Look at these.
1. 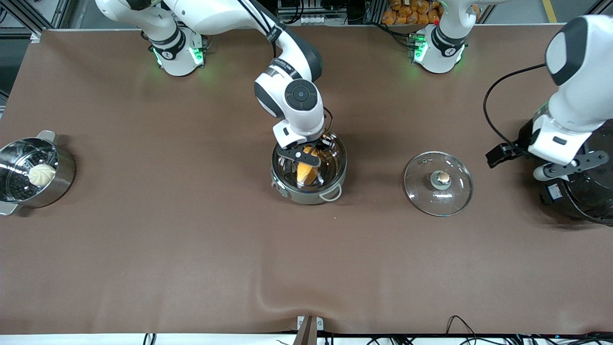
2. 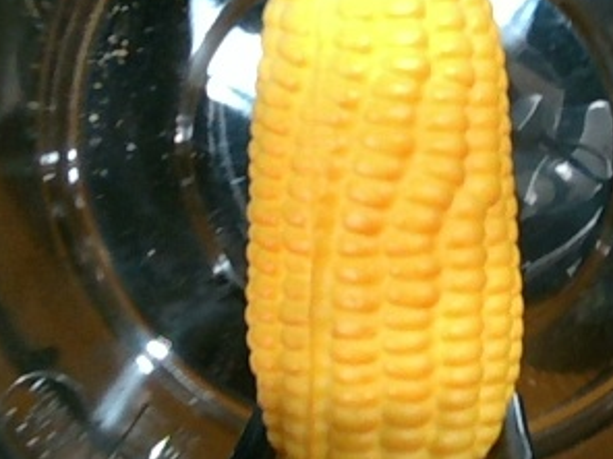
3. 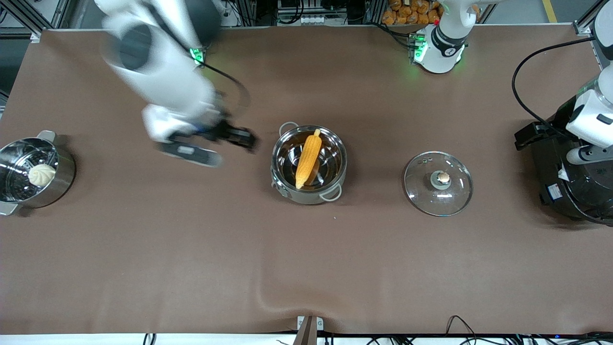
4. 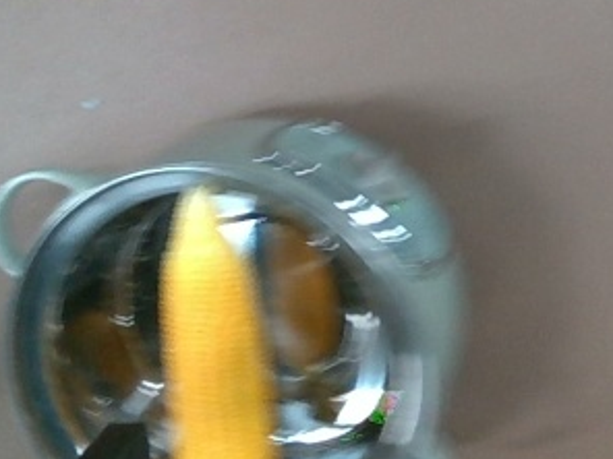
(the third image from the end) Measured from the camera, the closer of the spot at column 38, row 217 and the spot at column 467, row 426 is the spot at column 467, row 426.
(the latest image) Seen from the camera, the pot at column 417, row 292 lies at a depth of 44.0 cm.
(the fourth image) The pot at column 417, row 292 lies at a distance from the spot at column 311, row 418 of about 11.2 cm.
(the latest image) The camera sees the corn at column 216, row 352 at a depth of 44.2 cm.
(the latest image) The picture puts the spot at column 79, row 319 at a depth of 49.5 cm.
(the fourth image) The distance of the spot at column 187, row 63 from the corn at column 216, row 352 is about 20.4 cm.
